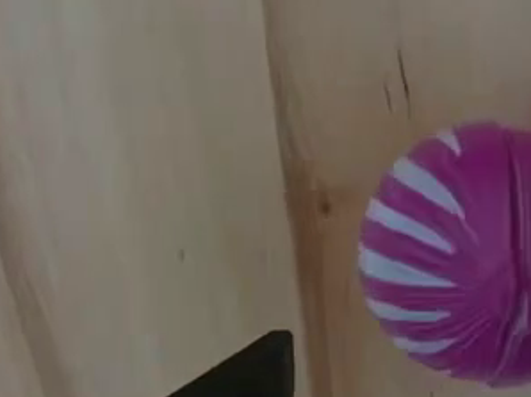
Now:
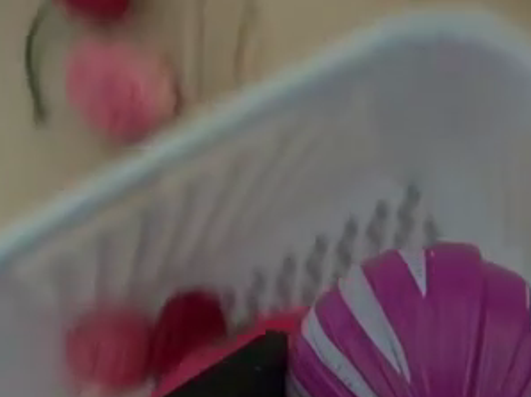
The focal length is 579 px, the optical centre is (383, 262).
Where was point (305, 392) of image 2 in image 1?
moved
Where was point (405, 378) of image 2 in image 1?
moved
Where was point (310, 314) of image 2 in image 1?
moved
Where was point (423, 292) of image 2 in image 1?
moved
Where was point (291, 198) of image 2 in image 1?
out of view
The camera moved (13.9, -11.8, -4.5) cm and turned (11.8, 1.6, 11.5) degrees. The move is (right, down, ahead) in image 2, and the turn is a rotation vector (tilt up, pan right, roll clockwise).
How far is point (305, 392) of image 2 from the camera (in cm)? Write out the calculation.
Match in image 1: it moved, so can't triangulate
Depth ~ 9.2 cm
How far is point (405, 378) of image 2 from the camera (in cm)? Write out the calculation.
Match in image 1: it moved, so can't triangulate
Depth ~ 8.7 cm
